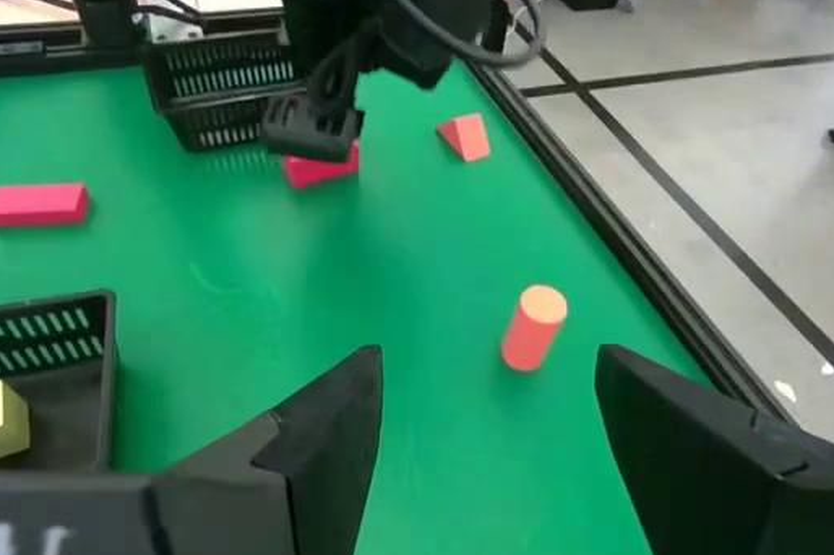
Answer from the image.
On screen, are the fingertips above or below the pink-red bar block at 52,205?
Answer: below
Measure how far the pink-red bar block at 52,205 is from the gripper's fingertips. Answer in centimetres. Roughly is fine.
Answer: 42 centimetres
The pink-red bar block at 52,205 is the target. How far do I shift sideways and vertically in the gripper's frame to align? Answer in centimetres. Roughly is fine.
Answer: 30 centimetres to the left and 3 centimetres down
